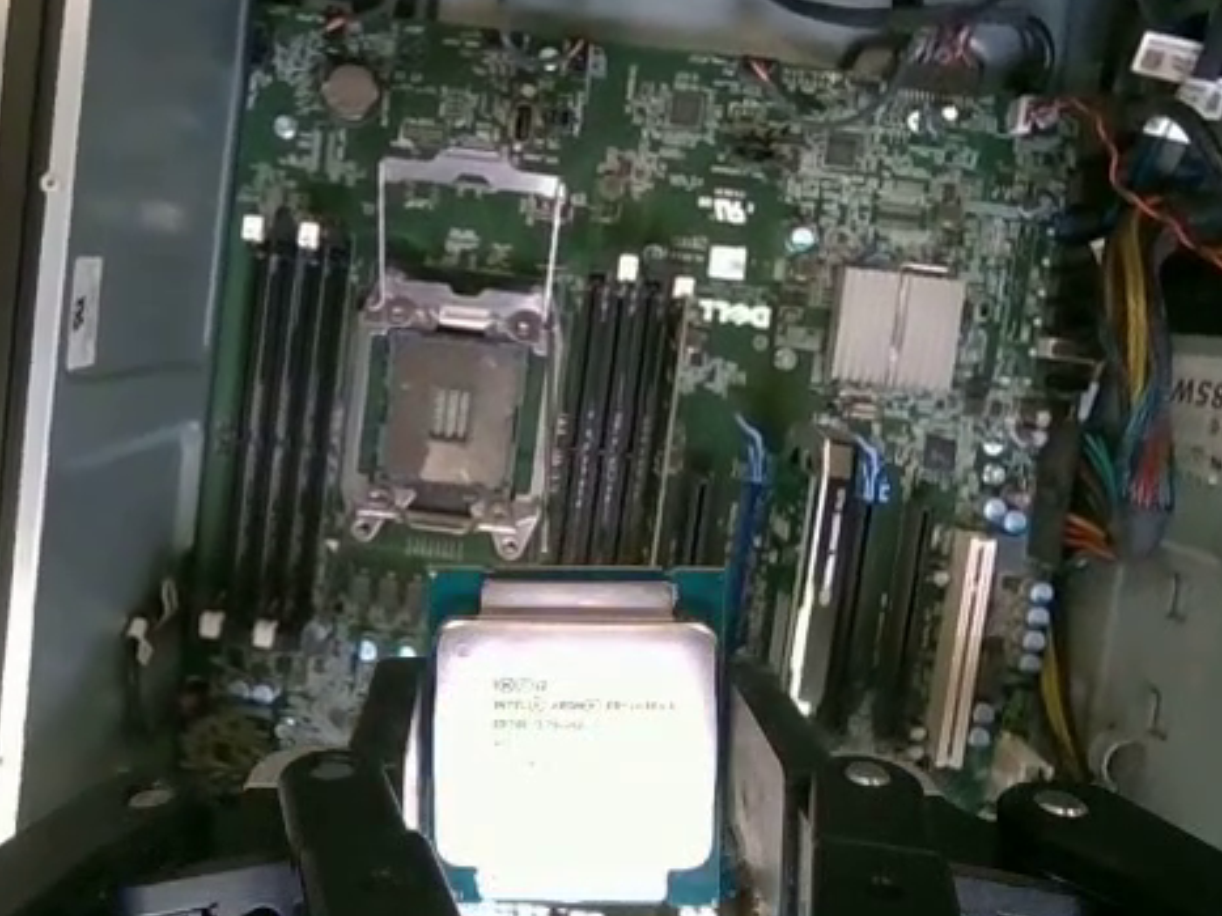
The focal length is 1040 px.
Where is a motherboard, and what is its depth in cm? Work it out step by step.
Position in the image: (574, 304)
Endpoints: (216, 386), (1040, 451)
Apparent size = √((1040 - 216)² + (451 - 386)²) = 827 px
Physical size ≈ 31.0 cm
Depth = focal length · physical size / apparent size = 1040 · 31.0 / 827 = 39.0 cm
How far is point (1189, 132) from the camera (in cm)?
31.0
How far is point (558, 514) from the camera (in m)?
0.39
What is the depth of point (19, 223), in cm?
23.9
